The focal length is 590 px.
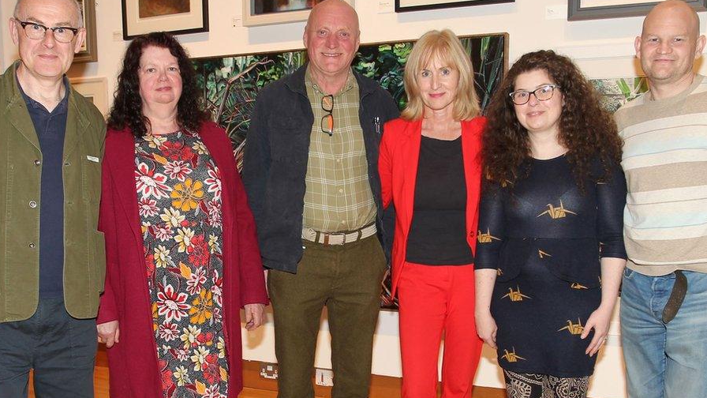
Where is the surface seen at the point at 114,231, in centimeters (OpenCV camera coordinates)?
(-81, 11, 203)

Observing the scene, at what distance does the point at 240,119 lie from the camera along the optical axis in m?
3.50

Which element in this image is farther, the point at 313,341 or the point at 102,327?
the point at 313,341

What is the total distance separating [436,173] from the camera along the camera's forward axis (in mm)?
2191

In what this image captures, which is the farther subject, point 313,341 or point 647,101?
point 313,341

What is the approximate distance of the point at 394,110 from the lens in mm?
2651

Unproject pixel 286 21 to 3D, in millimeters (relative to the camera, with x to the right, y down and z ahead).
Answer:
(-375, -997, 3318)

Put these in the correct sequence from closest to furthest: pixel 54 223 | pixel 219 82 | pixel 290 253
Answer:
pixel 54 223 < pixel 290 253 < pixel 219 82

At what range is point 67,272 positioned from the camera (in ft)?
6.00

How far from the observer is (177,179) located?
207 cm

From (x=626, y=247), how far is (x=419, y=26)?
1637 millimetres

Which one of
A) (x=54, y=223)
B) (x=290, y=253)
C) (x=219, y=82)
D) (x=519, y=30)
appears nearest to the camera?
(x=54, y=223)

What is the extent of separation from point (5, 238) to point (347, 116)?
52.4 inches

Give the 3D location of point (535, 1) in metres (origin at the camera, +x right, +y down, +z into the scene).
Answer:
(0.91, -0.98, 2.91)

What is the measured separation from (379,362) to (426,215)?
1477 mm

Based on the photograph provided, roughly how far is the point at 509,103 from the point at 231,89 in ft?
6.28

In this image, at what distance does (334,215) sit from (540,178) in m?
0.86

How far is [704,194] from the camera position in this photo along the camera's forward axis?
6.31 ft

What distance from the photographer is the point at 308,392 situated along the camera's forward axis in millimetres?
2514

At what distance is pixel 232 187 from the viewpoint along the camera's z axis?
7.42ft

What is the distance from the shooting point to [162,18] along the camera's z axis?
11.7ft

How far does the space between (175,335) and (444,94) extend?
133 cm
